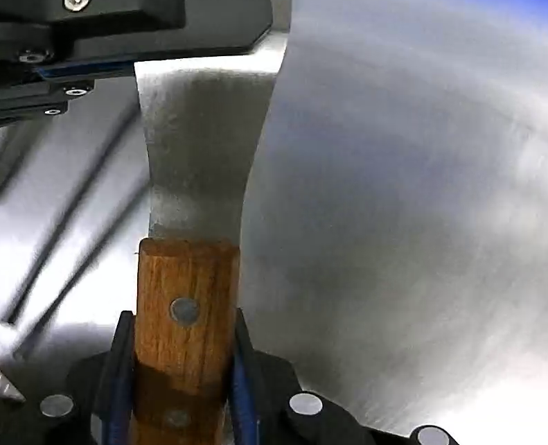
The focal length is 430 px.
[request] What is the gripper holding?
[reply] It is holding a tool with a wooden handle and a flat metal blade.
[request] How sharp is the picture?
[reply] The tool and gripper are fairly clear, while the background is soft and blurry with bright glare at the lower right.
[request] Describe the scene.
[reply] A black gripper holds a tool with a riveted brown wooden handle and a flat metal blade. Behind it is a shiny grey surface with a bluish tint near the top and dark streaks on the left. Another black part with screws covers the top left of the view.
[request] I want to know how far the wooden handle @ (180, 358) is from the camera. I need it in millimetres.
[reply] 91 millimetres from the camera.
